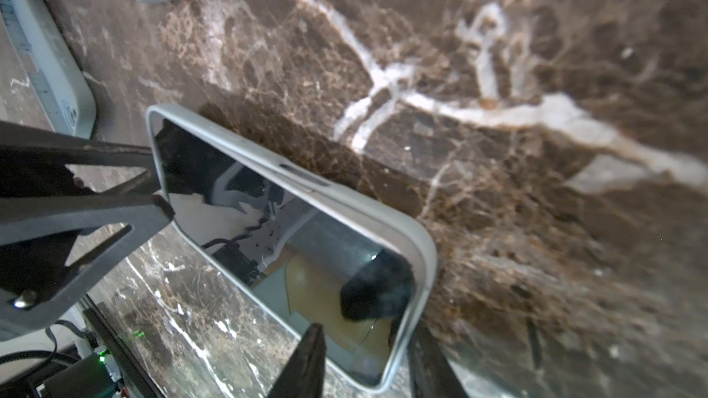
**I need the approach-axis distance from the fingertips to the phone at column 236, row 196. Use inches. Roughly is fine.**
2

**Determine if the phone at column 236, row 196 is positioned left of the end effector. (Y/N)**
Y

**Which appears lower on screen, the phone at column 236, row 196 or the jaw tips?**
the jaw tips

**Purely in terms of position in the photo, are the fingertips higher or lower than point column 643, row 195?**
lower

